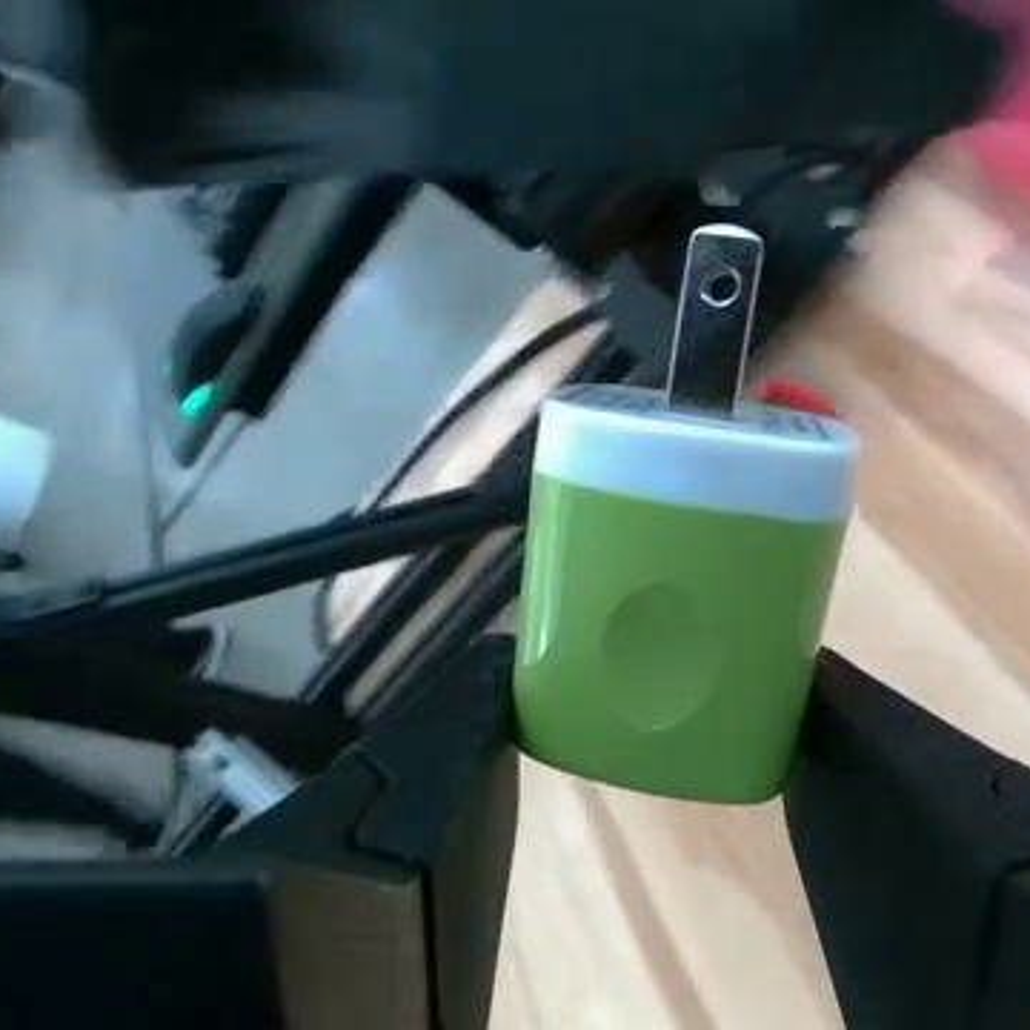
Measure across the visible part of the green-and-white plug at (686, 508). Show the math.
Actual size ≈ 2.8 cm
Opposite edges: (531, 485), (842, 533)
Size in pixels = √((842 − 531)² + (533 − 485)²) = 315 px
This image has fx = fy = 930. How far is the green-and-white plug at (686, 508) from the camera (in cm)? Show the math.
Depth = focal length × actual size ÷ size in pixels = 930 × 2.8 ÷ 315 = 8.3 cm
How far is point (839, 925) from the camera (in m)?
0.086
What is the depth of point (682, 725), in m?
0.087
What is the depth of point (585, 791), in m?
0.456
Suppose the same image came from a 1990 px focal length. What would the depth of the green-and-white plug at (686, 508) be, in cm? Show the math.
Depth = focal length × actual size ÷ size in pixels = 1990 × 2.8 ÷ 315 = 17.7 cm
